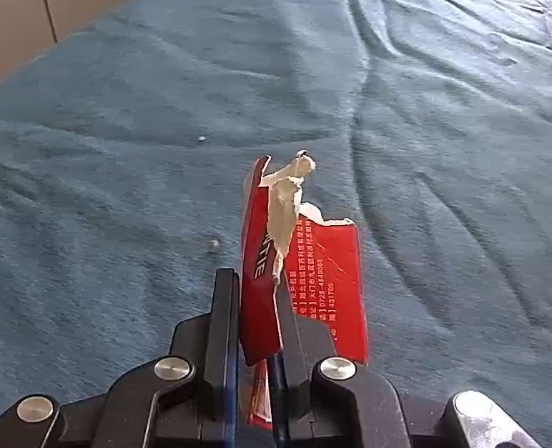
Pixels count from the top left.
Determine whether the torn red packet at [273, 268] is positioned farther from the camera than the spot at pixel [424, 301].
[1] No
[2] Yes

[1] No

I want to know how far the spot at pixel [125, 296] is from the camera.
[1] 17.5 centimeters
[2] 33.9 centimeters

[1] 17.5 centimeters

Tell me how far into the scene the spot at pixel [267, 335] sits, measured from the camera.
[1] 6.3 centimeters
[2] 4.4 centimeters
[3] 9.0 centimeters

[3] 9.0 centimeters

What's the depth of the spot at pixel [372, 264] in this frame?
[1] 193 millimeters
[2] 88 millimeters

[1] 193 millimeters

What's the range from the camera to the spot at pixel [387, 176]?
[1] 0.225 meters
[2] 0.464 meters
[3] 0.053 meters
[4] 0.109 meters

[1] 0.225 meters

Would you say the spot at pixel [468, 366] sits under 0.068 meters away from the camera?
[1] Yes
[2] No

[2] No

